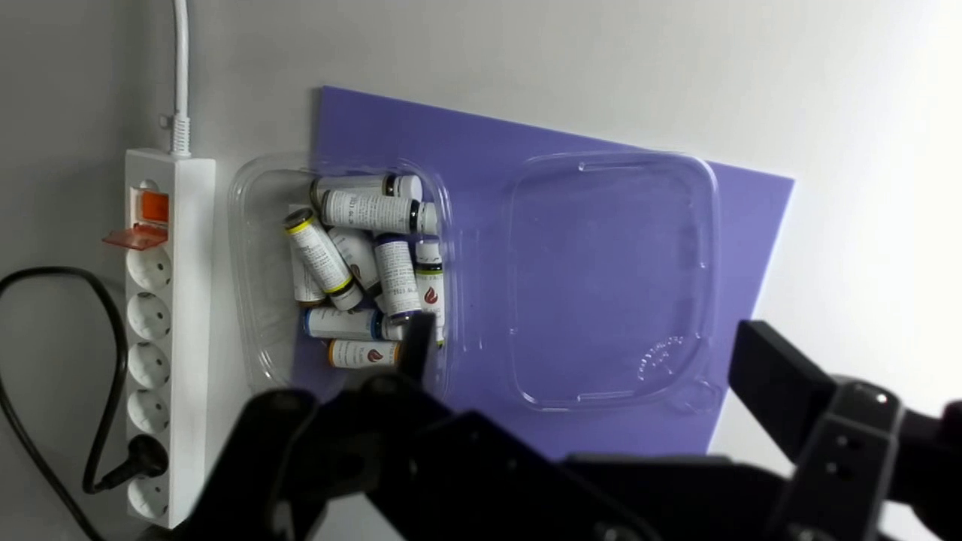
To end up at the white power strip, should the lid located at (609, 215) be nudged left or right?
left
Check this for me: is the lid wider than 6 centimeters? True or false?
true
